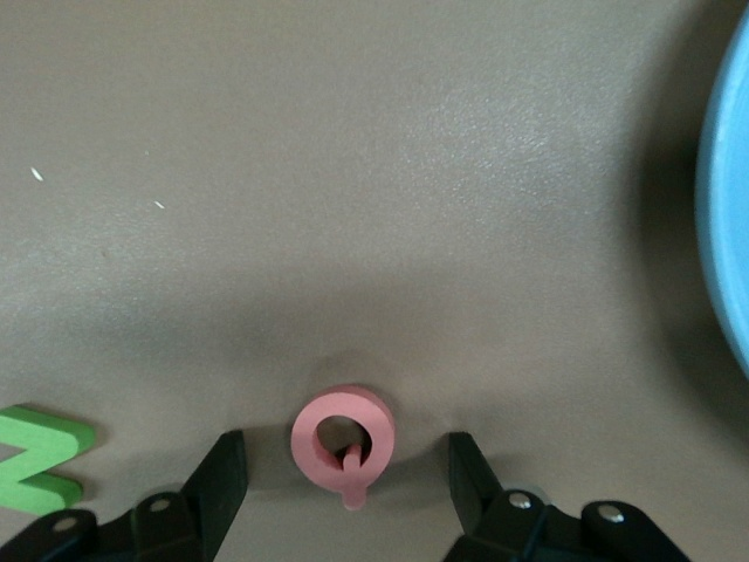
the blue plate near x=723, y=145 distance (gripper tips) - 0.144 metres
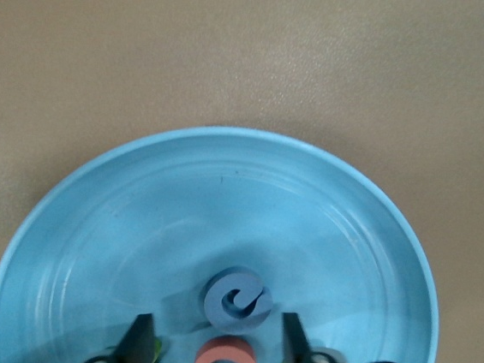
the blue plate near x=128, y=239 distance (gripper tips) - 0.061 metres
